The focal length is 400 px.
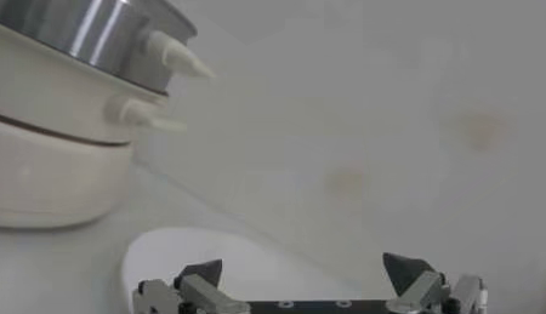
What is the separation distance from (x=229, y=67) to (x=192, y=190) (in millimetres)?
214

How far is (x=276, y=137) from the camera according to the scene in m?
0.658

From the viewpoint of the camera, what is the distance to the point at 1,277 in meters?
0.279

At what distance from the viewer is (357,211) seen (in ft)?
2.139

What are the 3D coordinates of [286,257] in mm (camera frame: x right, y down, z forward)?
(22, 158, 626)

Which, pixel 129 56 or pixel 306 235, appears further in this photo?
pixel 306 235

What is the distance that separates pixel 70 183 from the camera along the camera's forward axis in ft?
1.113

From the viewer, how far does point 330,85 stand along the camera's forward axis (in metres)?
0.641

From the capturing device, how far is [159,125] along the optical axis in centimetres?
34.7

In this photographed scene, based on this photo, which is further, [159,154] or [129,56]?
[159,154]

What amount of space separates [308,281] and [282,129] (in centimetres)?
24.4

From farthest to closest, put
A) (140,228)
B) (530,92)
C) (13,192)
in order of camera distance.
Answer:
1. (530,92)
2. (140,228)
3. (13,192)

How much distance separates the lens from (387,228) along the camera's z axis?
2.126ft

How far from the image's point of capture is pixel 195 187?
0.681 metres

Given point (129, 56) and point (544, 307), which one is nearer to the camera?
point (129, 56)

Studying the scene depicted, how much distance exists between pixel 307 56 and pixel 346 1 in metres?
0.102

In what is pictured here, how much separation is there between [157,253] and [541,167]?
584 millimetres

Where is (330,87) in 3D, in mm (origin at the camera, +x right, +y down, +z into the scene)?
(92, -109, 641)

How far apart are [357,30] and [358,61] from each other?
47 millimetres

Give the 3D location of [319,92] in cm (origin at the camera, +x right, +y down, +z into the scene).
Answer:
(7.5, -10.2, 64.4)

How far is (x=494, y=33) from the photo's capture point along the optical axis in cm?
60.2

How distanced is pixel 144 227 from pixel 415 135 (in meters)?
0.424

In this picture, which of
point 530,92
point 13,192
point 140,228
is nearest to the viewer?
point 13,192
